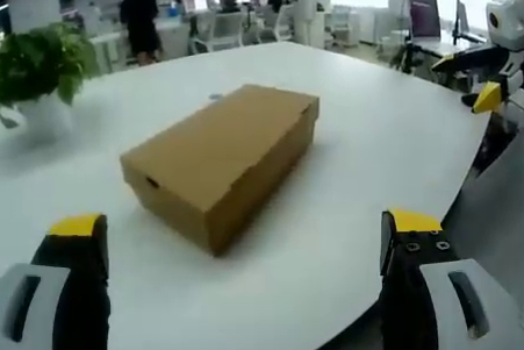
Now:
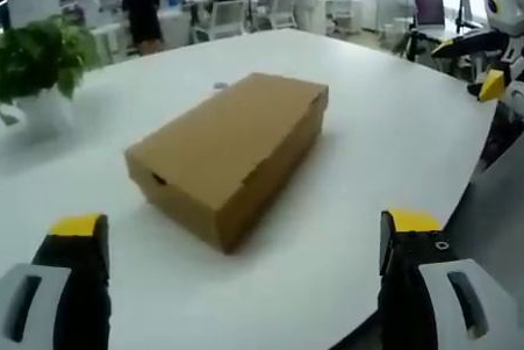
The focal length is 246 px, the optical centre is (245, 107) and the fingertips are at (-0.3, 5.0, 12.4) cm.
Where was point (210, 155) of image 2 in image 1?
[202, 161]
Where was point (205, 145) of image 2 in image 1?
[197, 152]
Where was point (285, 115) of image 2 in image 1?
[275, 125]
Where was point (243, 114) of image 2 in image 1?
[234, 123]
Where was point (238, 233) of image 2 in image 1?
[228, 236]
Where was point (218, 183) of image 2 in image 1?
[208, 187]
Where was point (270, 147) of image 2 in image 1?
[258, 154]
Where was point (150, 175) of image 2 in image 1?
[144, 179]
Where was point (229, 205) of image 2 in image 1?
[218, 207]
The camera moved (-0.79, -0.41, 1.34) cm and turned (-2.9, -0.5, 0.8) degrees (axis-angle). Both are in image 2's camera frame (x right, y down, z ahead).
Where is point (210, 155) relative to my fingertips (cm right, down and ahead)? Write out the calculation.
Same point in image 1: (202, 161)
Lens distortion: small
Corrected for the turn = (202, 161) rotated by (2.9, 0.5, -0.8) degrees = (205, 149)
Disparity in y = 149 - 155 = -6 px, too small to triangulate
Estimated depth ≈ 26.4 cm
Right of the camera = (x - centre x) × depth / focal length = (210 - 245) × 26.4 / 246 = -3.8 cm
Down from the camera = (y - centre y) × depth / focal length = (155 - 107) × 26.4 / 246 = 5.2 cm
Offset = (right, down, depth) - fingertips = (-3.8, 5.2, 26.4) - (-0.3, 5.0, 12.4) = (-3.5, 0.2, 14.0) cm
Would closing now pinch that exact spot? no
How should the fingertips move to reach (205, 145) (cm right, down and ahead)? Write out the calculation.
Same point in image 1: (197, 152)
Lens distortion: small
Corrected for the turn = (197, 152) rotated by (2.9, 0.5, -0.8) degrees = (200, 140)
Disparity in x = 200 - 205 = -5 px, too small to triangulate
Estimated depth ≈ 28.0 cm
Right of the camera ≈ -4.6 cm
Down from the camera ≈ 4.5 cm
Offset = (right, down, depth) - fingertips = (-4.6, 4.5, 28.0) - (-0.3, 5.0, 12.4) = (-4.3, -0.5, 15.6) cm
Would closing now pinch that exact spot? no
